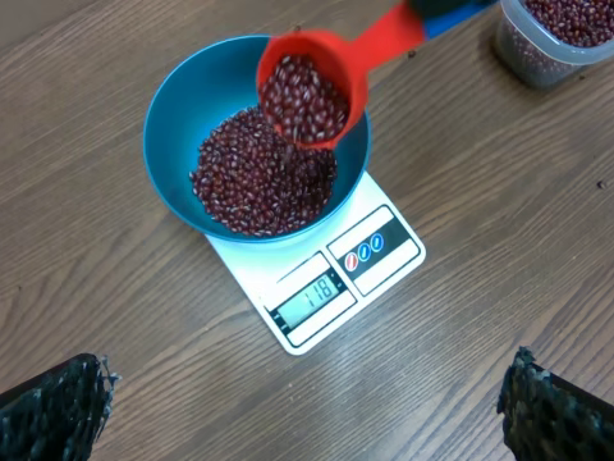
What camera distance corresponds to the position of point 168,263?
381mm

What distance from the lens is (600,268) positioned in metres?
0.382

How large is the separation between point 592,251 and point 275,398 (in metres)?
0.322

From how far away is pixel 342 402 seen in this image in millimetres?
350

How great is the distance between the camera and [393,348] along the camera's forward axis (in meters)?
0.362

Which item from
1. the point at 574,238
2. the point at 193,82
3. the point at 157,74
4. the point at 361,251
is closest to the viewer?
the point at 193,82

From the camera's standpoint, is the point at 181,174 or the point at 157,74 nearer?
the point at 181,174

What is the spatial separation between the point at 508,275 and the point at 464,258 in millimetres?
42

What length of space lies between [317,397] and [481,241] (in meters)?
0.206

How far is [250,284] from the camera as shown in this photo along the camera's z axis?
14.03 inches

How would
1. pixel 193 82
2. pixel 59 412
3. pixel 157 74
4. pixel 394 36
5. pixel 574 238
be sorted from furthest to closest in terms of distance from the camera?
pixel 157 74, pixel 574 238, pixel 193 82, pixel 394 36, pixel 59 412

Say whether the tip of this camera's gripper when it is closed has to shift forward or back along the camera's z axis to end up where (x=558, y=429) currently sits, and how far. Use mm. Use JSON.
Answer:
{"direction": "back", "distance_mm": 19}

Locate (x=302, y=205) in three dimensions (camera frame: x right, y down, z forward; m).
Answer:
(-0.004, -0.020, 0.340)

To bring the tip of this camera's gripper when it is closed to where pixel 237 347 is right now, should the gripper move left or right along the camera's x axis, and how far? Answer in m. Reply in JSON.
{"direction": "left", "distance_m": 0.060}

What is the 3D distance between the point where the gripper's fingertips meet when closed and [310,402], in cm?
27.8

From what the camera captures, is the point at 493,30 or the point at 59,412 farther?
the point at 493,30

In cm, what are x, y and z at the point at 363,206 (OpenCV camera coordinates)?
(5.1, -2.1, 37.3)

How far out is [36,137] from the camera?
0.415 metres

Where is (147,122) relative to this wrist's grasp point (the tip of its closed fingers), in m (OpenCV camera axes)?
(-0.116, -0.113, 0.209)

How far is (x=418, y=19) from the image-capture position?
0.178m

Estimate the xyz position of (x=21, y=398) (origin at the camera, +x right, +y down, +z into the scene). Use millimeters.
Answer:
(-49, 29, 71)

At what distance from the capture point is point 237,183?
345mm

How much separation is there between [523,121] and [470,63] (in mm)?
83

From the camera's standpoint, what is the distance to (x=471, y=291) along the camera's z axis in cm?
37.6

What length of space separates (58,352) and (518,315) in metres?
0.409

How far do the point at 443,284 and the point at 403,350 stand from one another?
0.228ft

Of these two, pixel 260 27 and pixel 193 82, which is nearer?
pixel 193 82
